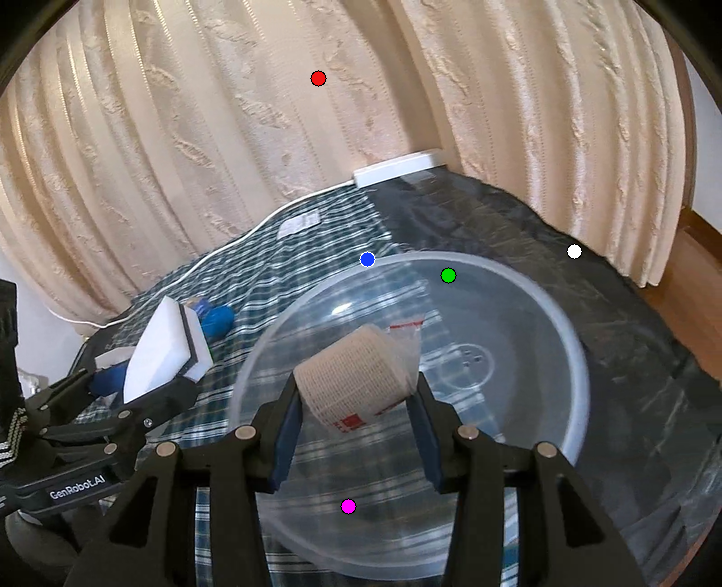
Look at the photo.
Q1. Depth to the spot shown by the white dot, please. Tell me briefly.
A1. Approximately 0.200 m.

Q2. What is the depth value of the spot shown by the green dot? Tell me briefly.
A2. That's 0.218 m.

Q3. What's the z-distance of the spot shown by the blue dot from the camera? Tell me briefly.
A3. That's 0.307 m.

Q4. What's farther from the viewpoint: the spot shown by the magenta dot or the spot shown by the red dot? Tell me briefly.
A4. The spot shown by the red dot, I'd say.

